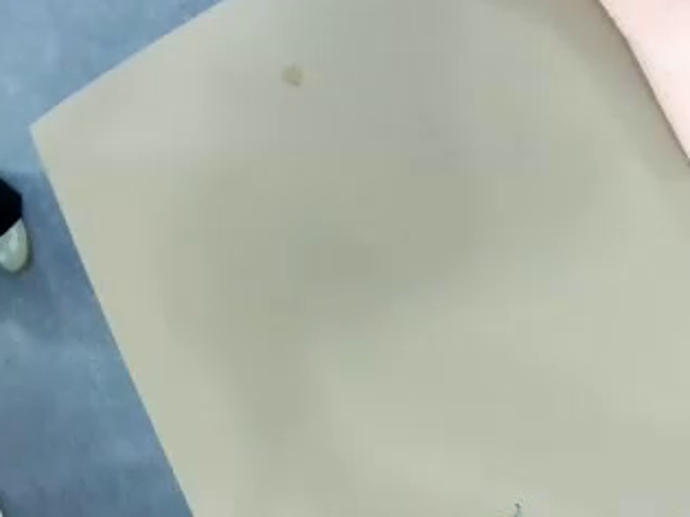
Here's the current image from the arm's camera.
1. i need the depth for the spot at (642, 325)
Around 25.0 in.
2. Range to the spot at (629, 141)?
Estimated at 25.5 in.
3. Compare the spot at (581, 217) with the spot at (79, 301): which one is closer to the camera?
The spot at (581, 217), it seems.
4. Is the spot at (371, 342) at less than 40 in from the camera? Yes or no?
Yes
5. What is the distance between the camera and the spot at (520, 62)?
The camera is 26.4 in from the spot at (520, 62).
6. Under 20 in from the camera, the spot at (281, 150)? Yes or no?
No
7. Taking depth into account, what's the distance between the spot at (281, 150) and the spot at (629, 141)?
Around 12.0 in, point to point.
